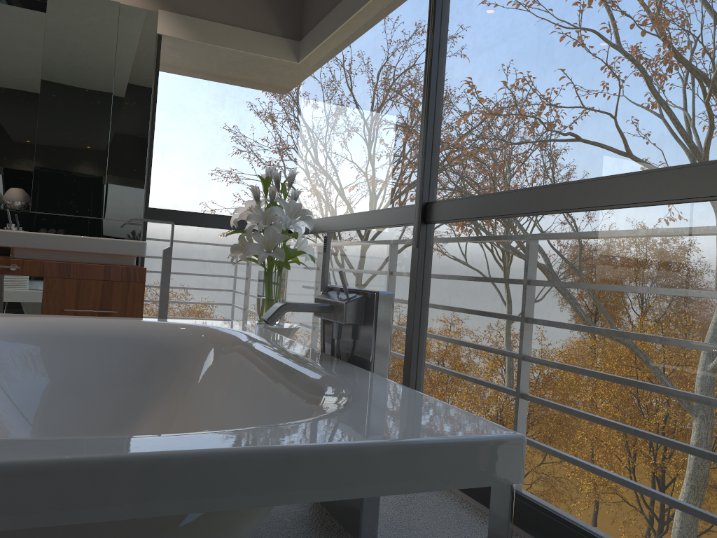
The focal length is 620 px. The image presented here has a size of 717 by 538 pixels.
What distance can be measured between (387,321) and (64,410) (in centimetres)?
133

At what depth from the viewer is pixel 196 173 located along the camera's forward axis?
6.44 meters

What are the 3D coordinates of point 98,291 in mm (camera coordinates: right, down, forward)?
(-1409, 153, 3364)

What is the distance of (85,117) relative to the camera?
373 cm

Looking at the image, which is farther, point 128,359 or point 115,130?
point 115,130

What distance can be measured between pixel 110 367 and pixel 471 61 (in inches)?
114

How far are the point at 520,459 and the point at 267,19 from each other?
3.83 meters

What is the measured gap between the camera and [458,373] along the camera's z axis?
4.88m

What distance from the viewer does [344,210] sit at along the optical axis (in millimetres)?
5320

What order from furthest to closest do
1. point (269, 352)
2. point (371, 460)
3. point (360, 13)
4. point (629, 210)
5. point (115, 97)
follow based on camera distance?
1. point (360, 13)
2. point (115, 97)
3. point (629, 210)
4. point (269, 352)
5. point (371, 460)

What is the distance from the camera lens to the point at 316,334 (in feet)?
24.9

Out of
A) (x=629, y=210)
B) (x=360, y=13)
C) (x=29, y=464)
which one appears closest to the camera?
(x=29, y=464)

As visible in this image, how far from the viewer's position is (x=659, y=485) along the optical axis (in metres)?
30.9

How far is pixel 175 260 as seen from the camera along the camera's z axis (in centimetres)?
620

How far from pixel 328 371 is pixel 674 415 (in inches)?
1278

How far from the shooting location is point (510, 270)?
11.1ft

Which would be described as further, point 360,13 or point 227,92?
point 360,13

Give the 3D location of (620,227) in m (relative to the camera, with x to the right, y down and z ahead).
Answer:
(1.24, -0.17, 2.93)

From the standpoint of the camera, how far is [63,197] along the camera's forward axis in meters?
3.69

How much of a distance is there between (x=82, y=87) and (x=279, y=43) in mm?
1308

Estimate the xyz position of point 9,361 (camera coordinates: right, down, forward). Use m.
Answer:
(-1.25, 0.35, 2.23)

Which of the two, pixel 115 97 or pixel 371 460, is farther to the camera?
pixel 115 97

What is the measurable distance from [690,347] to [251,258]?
2824 mm
